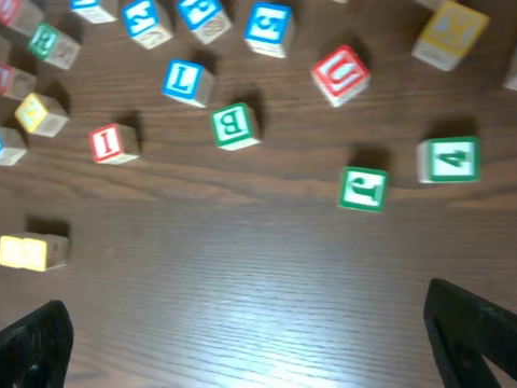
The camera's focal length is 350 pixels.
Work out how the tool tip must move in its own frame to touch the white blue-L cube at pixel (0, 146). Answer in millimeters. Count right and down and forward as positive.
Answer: (-244, 33, 270)
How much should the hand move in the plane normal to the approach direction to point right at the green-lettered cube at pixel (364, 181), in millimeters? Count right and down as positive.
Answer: (91, 26)
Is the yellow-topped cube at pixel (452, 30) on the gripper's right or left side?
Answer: right
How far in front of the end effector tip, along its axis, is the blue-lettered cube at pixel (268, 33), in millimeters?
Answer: 226
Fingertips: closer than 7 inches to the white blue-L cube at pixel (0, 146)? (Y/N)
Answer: N
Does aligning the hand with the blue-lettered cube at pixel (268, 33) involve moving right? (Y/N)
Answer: Y
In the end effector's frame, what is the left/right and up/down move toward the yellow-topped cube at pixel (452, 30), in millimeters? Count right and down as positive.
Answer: (145, -73)
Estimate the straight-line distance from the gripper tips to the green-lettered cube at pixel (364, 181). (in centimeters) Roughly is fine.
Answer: 19
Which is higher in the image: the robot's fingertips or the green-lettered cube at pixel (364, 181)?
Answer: the green-lettered cube at pixel (364, 181)
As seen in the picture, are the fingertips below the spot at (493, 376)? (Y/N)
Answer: N
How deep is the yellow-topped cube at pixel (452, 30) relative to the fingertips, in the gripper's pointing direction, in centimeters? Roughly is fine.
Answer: 19
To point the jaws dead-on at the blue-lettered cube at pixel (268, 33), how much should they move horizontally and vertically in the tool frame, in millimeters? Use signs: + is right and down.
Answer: (24, -71)
